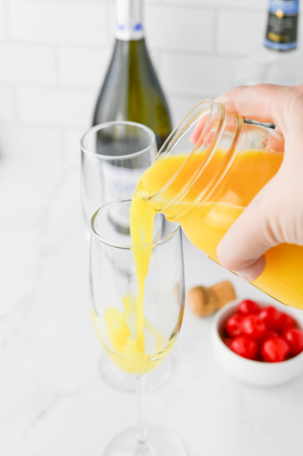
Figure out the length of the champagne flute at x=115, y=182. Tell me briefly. Lengthwise, the champagne flute at x=115, y=182 comes in at around 22.4 cm.
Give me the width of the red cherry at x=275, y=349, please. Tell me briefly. The real-world width of the red cherry at x=275, y=349 is close to 2.2 cm.
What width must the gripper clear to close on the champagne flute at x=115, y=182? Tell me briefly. The physical width of the champagne flute at x=115, y=182 comes out to 6.7 cm.
